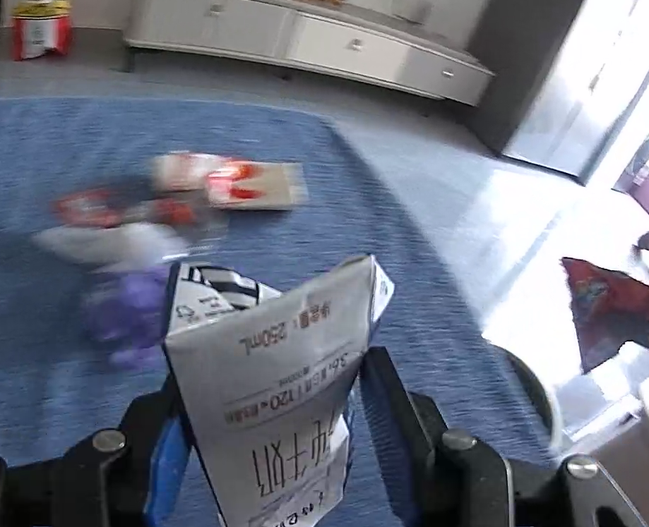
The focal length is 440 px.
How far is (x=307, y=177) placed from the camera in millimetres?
436

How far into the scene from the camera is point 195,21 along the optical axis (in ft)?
4.619

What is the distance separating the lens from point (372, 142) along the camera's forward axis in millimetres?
1677

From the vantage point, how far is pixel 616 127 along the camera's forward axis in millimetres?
2209

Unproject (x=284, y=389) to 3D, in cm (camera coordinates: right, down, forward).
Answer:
(-0.9, 2.9, 9.7)

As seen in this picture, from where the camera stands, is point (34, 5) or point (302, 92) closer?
point (34, 5)

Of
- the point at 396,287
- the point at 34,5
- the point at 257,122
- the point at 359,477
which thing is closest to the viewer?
the point at 359,477

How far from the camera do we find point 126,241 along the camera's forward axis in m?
0.266

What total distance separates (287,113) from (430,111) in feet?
6.394

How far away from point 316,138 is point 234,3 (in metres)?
1.278

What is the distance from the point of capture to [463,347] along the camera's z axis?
349 millimetres

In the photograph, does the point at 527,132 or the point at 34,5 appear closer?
the point at 34,5

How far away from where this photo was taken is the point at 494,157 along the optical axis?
2116 millimetres

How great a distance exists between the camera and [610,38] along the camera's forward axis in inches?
65.92

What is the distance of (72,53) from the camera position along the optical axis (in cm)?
140.4

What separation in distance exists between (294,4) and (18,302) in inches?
65.01

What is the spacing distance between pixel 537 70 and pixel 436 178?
893mm

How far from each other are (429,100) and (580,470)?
254.0 cm

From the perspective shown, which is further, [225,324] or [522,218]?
[522,218]

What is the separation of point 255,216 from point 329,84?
1845 mm

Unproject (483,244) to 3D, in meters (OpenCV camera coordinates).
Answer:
(0.549, -0.061, 1.426)

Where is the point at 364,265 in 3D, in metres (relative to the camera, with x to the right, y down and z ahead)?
(0.010, 0.001, 0.105)

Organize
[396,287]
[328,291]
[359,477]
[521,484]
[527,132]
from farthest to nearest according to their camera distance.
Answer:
[527,132], [396,287], [359,477], [328,291], [521,484]
